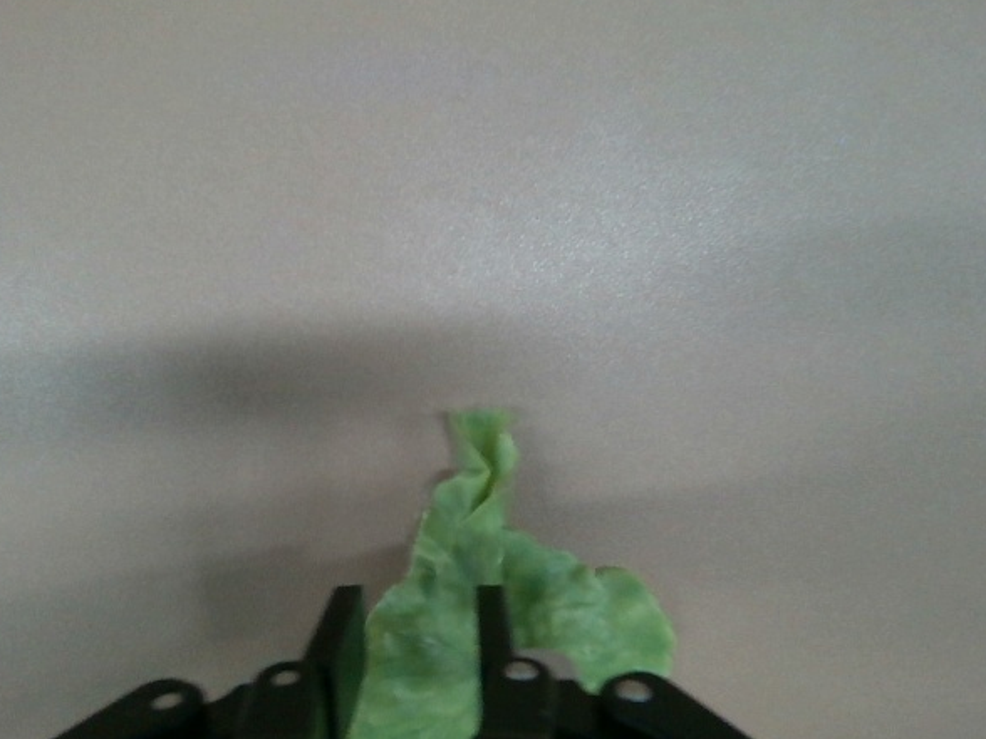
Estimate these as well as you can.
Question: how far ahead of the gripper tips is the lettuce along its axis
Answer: 17 millimetres

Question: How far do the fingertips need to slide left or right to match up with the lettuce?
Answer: 49 millimetres to the right

